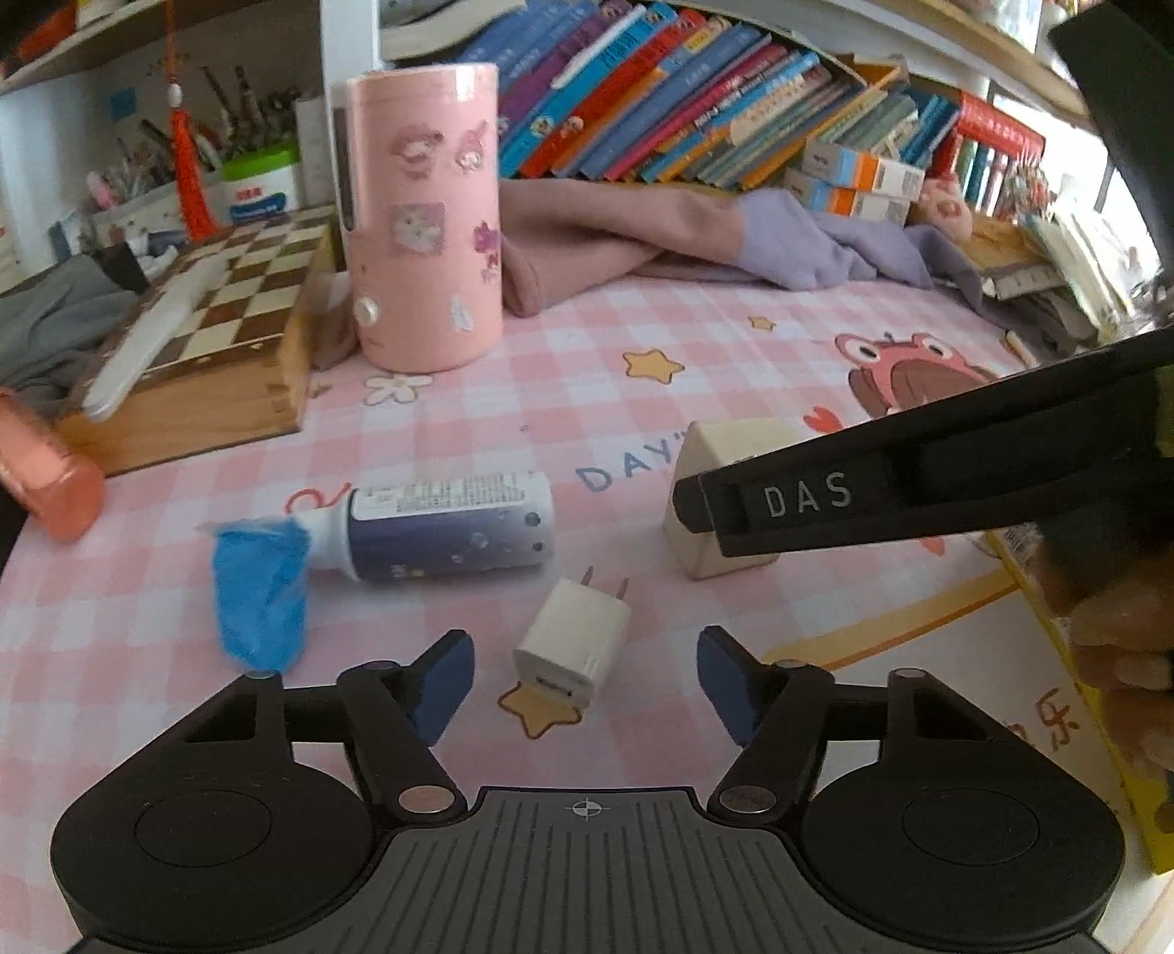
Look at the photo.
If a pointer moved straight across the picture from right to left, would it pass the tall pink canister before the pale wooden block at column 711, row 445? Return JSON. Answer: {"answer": "no"}
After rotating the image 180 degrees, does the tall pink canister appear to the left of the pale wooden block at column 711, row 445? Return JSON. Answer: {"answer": "no"}
